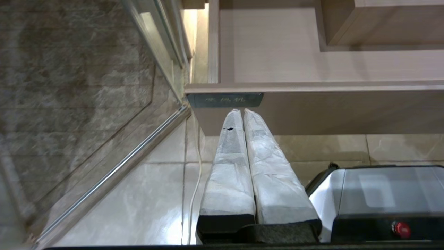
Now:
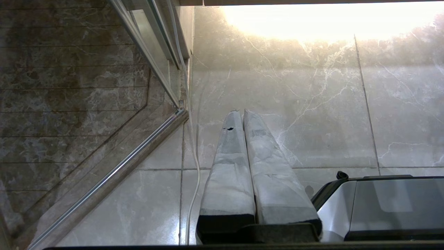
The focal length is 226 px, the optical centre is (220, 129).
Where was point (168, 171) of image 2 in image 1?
[172, 164]
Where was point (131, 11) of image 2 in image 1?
[141, 15]
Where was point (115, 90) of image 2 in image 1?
[122, 87]
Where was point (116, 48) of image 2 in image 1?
[122, 48]
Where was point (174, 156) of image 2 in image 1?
[178, 150]
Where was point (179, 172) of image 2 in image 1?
[182, 165]
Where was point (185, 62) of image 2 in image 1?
[188, 62]
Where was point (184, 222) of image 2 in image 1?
[186, 212]
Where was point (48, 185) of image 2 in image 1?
[59, 177]
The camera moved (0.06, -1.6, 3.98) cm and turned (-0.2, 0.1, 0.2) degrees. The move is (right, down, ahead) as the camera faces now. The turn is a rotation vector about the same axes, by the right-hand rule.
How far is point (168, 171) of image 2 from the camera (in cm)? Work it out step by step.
Match in image 1: (172, 164)
Lens distortion: small
Without the rotation = (172, 164) rotated by (0.2, -0.1, -0.2) degrees = (172, 163)
Shift in y = 163 - 171 = -8 px, too small to triangulate
Depth by eye ≈ 64.4 cm
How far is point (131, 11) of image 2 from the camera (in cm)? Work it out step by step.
Match in image 1: (141, 15)
Lens distortion: small
Without the rotation = (141, 15) rotated by (0.2, -0.1, -0.2) degrees = (140, 14)
Shift in x = 140 - 131 = 9 px, too small to triangulate
Depth by eye ≈ 34.0 cm
